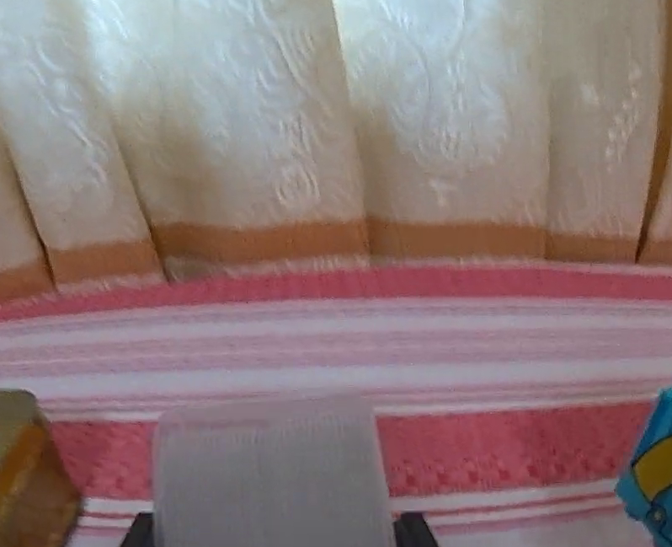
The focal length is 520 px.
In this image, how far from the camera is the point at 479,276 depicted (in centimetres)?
38.2

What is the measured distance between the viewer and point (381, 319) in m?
0.32

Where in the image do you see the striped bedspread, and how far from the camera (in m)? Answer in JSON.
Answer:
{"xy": [462, 358], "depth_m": 0.282}

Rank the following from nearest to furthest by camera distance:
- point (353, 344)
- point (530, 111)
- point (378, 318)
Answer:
point (353, 344) → point (378, 318) → point (530, 111)

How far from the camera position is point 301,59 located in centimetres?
31.6

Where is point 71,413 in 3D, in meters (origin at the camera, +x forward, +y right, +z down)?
(0.235, -0.138, 0.068)

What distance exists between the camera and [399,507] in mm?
183

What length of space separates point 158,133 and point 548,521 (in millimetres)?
339

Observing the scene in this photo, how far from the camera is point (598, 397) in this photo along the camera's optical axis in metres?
0.25

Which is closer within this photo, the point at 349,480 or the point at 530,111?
the point at 349,480

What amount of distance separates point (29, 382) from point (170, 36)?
0.806 ft

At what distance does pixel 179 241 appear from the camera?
38.4 centimetres

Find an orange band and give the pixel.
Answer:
[265, 241]

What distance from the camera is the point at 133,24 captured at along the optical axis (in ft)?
1.06

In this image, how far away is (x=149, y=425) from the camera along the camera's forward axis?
228mm

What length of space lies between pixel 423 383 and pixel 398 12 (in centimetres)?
24.8

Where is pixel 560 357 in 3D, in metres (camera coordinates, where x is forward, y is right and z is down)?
(0.283, 0.134, 0.044)

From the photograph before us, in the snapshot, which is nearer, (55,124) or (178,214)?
(55,124)

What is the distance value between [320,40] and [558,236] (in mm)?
250
